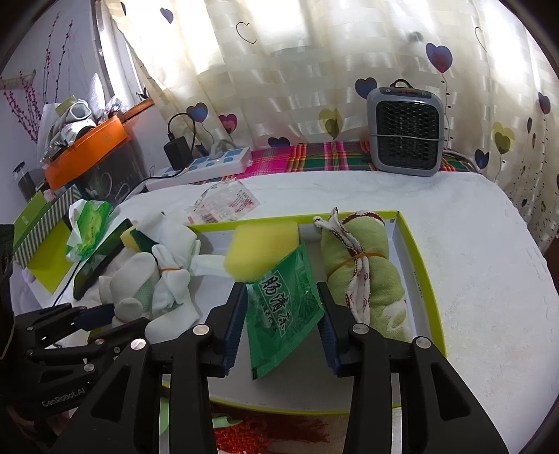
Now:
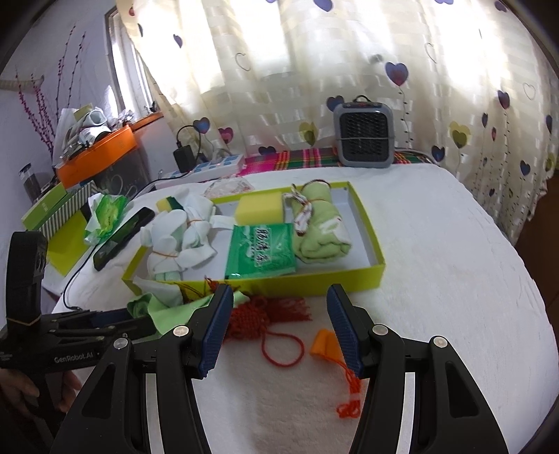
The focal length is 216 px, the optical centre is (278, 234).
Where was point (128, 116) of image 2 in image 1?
[115, 106]
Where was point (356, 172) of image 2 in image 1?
[395, 181]
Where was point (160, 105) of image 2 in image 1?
[149, 90]
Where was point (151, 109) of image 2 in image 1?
[142, 95]
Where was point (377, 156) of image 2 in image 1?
[423, 162]
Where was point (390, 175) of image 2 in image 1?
[440, 190]
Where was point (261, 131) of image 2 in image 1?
[271, 118]
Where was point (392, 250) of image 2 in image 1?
[449, 329]
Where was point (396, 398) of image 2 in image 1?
on the gripper
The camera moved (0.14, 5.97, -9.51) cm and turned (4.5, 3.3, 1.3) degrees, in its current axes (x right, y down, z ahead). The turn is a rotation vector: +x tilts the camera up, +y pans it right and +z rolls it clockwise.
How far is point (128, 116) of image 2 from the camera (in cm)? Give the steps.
In image 1: (115, 106)
Lens distortion: too large to triangulate
Depth ≈ 43.9 cm
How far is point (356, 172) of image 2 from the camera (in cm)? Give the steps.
In image 1: (395, 181)
Lens distortion: too large to triangulate
Depth ≈ 37.3 cm
